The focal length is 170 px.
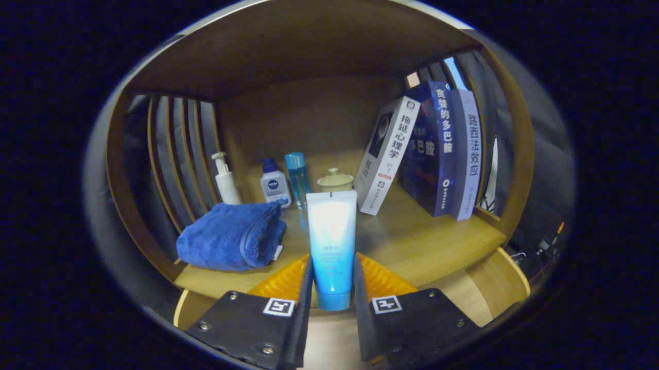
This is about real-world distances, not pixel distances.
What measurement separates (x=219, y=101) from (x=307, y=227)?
1.478 ft

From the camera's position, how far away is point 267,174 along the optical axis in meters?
0.343

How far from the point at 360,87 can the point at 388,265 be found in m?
0.441

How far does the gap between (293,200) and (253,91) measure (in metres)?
0.348

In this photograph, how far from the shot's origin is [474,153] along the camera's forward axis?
0.179 m

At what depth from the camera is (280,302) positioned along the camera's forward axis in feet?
0.210

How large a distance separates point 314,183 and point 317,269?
0.322m

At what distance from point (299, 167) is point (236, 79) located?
0.303 m

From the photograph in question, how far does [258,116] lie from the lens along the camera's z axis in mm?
356

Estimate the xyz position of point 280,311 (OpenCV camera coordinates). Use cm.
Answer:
(-2.5, 6.4, 5.6)

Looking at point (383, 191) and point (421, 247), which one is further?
point (383, 191)

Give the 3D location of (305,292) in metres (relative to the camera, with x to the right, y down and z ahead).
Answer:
(-0.017, 0.070, 0.084)

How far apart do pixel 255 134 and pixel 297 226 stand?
288mm

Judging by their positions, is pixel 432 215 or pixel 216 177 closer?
pixel 432 215

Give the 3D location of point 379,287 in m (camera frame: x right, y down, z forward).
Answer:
(0.029, 0.067, 0.084)

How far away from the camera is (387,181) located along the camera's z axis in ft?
0.856

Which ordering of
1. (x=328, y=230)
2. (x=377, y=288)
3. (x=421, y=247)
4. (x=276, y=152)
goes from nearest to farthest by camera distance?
(x=377, y=288) < (x=328, y=230) < (x=421, y=247) < (x=276, y=152)

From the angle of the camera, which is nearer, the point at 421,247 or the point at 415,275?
the point at 415,275

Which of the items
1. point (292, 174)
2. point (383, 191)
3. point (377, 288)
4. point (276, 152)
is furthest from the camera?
point (276, 152)

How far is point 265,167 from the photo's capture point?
13.46 inches

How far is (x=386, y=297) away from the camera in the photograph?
0.067 m

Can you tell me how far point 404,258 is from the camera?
0.174 metres

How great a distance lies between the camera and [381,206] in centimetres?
31.0
